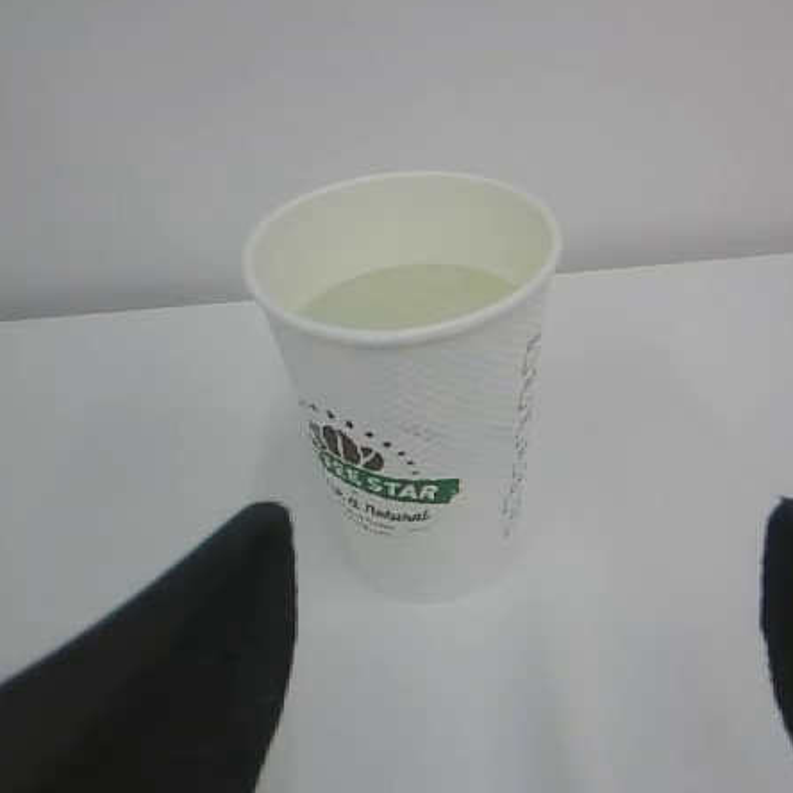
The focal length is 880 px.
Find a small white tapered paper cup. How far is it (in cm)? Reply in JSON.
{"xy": [411, 383], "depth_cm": 20.9}
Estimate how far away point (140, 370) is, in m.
0.38
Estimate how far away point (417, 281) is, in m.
0.27
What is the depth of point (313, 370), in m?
0.21
